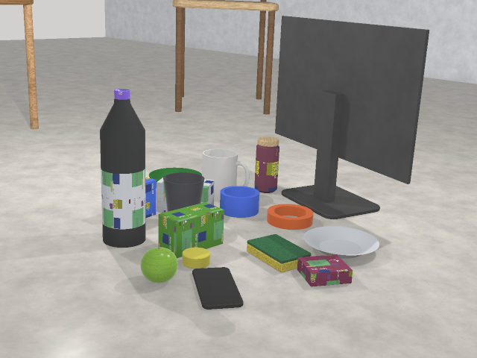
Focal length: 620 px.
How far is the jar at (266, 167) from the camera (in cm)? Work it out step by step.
Actual span ≈ 14.6 cm
Edges: (265, 192), (268, 137)
Span in pixels = √((268 − 265)² + (192 − 137)²) = 55 px
Depth = focal length × actual span ÷ span in pixels = 620 × 14.6 ÷ 55 = 164.6 cm
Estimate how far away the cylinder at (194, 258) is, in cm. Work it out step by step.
Actual span ≈ 5.2 cm
Edges: (182, 258), (209, 258)
Span in pixels = 209 − 182 = 27 px
Depth = focal length × actual span ÷ span in pixels = 620 × 5.2 ÷ 27 = 119.4 cm
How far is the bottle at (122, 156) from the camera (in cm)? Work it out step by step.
Actual span ≈ 31.5 cm
Edges: (122, 89), (122, 247)
Span in pixels = 247 − 89 = 158 px
Depth = focal length × actual span ÷ span in pixels = 620 × 31.5 ÷ 158 = 123.6 cm
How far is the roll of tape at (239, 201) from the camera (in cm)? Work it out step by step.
Actual span ≈ 9.1 cm
Edges: (220, 201), (258, 201)
Span in pixels = 258 − 220 = 38 px
Depth = focal length × actual span ÷ span in pixels = 620 × 9.1 ÷ 38 = 148.5 cm
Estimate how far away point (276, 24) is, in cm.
486.4
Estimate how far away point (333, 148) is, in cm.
149.1
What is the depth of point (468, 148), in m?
2.191
